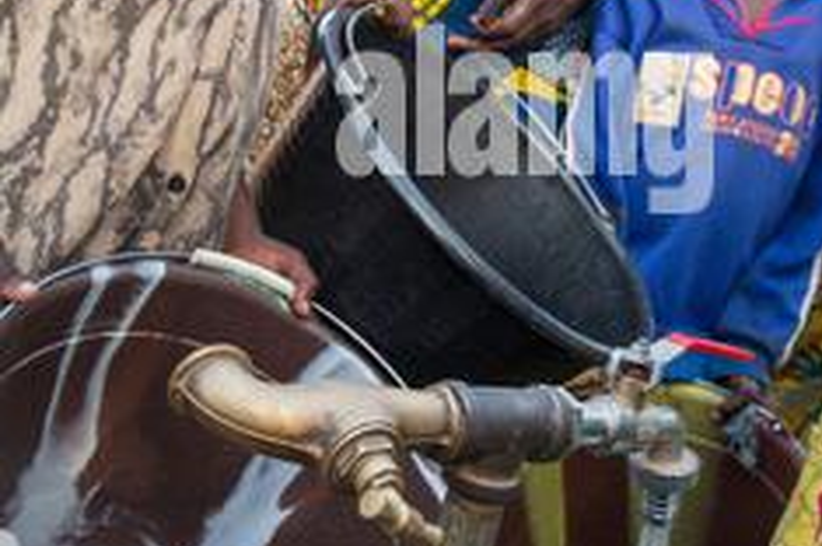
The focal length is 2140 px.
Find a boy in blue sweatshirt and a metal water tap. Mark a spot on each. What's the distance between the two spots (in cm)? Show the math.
Boy in blue sweatshirt: at (739, 89), depth ≈ 221.5 cm
Metal water tap: at (421, 425), depth ≈ 112.8 cm
Offset in the image plane ≈ 35.0 cm
Depth offset = 221.5 − 112.8 = 108.7 cm
Total distance = √(offset in the image plane² + depth offset²) = √(35.0² + 108.7²) = 114.2 cm
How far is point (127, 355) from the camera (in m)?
1.456
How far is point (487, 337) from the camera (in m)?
1.682
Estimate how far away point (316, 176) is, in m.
1.811
